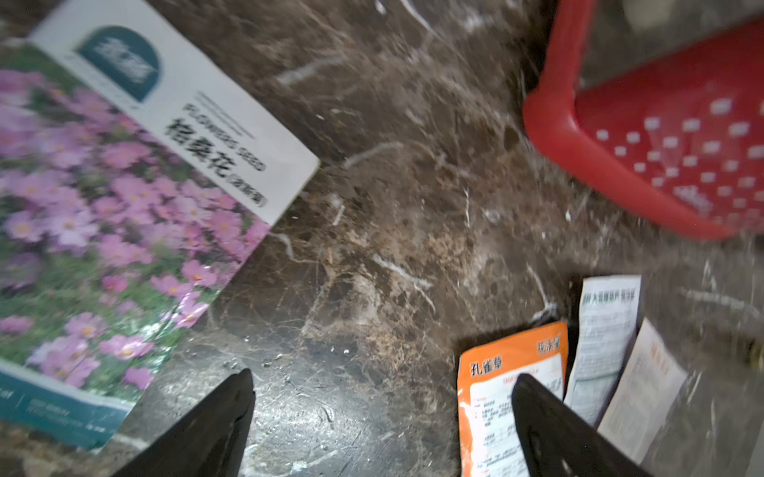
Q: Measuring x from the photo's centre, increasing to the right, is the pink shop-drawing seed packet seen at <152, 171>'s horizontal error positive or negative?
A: negative
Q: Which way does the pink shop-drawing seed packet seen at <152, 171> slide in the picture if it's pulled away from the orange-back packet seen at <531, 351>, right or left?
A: left
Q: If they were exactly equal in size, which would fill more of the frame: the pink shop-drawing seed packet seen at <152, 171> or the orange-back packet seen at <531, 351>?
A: the pink shop-drawing seed packet
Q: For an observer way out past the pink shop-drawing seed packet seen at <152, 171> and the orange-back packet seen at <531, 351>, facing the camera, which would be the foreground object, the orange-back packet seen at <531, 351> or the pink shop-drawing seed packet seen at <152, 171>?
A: the orange-back packet
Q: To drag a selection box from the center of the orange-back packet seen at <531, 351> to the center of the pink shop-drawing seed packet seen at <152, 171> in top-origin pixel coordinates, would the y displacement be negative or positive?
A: negative
